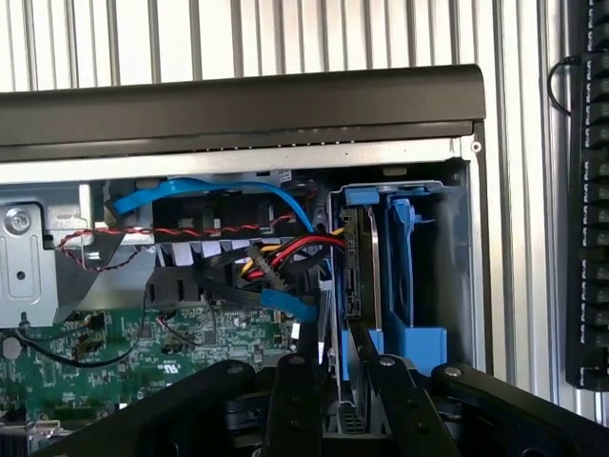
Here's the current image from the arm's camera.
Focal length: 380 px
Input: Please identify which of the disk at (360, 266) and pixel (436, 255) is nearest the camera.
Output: The disk at (360, 266)
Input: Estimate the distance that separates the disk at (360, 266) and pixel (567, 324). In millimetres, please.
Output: About 268 mm
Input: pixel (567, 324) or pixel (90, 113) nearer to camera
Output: Pixel (90, 113)
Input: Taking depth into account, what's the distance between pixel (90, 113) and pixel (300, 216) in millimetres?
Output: About 128 mm
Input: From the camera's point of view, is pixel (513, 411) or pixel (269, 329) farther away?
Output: Pixel (269, 329)
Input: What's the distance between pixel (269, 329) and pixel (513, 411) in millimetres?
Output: About 272 mm
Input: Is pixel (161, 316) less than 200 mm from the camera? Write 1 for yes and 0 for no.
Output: 0
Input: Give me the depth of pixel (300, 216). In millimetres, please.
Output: About 243 mm
